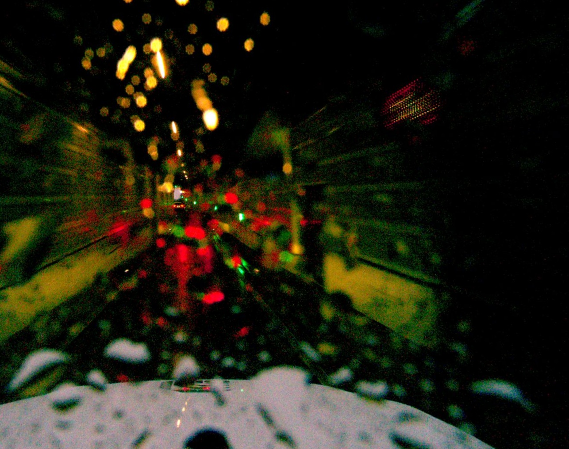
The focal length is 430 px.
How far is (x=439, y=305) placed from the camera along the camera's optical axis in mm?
4874

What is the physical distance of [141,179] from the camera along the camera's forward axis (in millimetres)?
19366

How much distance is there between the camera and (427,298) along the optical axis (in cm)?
510

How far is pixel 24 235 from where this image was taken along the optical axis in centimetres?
537

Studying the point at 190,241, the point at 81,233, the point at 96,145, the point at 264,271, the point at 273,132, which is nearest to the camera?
the point at 81,233

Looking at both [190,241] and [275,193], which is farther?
[190,241]

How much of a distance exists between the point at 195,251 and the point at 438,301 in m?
18.8

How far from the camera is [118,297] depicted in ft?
25.4

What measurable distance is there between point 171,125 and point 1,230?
11.6 m

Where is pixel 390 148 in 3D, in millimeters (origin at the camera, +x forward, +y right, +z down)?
(5761, 1275, -939)

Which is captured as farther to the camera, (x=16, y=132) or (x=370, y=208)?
(x=370, y=208)

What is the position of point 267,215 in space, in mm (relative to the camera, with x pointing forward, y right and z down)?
(14365, -575, -302)

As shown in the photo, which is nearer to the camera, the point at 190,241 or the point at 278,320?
the point at 278,320

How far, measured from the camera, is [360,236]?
6.77 meters

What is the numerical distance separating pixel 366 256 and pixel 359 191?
3.21ft

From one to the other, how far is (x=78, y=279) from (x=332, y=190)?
5187mm

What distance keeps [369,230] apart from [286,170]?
211 inches

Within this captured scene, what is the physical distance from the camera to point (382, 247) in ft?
19.9

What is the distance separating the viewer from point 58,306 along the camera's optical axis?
6653mm

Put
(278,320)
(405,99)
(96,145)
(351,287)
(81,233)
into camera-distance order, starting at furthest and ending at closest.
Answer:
(96,145), (81,233), (351,287), (278,320), (405,99)

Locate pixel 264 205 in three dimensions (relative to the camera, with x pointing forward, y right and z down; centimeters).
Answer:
(1498, -72, -65)

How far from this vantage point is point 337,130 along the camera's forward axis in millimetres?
7736

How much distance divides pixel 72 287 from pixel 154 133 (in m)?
10.4
